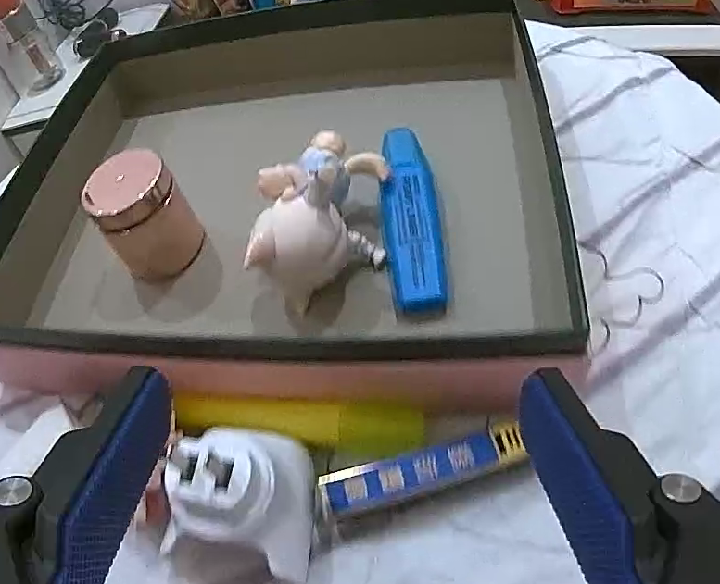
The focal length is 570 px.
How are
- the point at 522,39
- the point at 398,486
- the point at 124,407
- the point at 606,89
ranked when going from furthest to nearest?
the point at 606,89 → the point at 522,39 → the point at 398,486 → the point at 124,407

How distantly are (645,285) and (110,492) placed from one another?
0.225 metres

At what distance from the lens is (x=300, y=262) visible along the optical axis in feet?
0.750

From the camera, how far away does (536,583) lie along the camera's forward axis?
0.175 m

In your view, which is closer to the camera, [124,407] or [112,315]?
[124,407]

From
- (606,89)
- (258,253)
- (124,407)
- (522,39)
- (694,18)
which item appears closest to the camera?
(124,407)

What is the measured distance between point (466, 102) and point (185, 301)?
0.195 metres

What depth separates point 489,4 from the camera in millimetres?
304

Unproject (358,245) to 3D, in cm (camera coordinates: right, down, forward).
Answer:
(-0.1, -2.1, 25.8)

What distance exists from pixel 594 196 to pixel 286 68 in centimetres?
21.3

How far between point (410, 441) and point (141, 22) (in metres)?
1.221

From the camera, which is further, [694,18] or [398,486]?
[694,18]

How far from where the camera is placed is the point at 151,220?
25.3cm

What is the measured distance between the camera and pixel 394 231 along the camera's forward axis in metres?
0.258

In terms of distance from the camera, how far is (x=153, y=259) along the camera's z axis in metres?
0.271

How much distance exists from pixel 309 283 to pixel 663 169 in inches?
7.52

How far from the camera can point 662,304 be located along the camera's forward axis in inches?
8.84

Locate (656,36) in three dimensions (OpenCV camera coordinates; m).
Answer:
(0.528, -0.433, 0.832)

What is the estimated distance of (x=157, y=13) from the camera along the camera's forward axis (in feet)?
3.688

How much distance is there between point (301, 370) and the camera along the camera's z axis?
0.641 ft

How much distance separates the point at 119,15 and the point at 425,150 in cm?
119.9

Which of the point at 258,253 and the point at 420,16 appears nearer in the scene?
the point at 258,253

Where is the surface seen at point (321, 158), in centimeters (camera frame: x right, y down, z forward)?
(-1.7, -5.9, 25.0)
